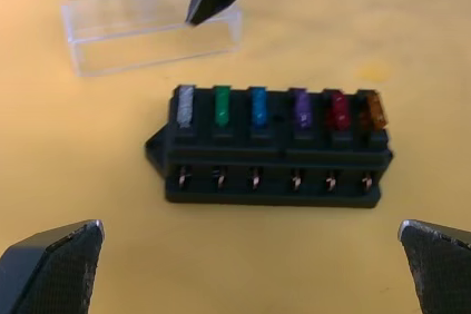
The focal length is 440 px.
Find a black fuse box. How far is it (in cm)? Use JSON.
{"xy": [244, 157], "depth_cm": 18.8}
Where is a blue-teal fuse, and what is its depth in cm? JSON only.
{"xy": [258, 95], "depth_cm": 19.4}
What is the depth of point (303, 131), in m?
0.18
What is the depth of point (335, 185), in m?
0.20
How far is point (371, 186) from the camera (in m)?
0.19
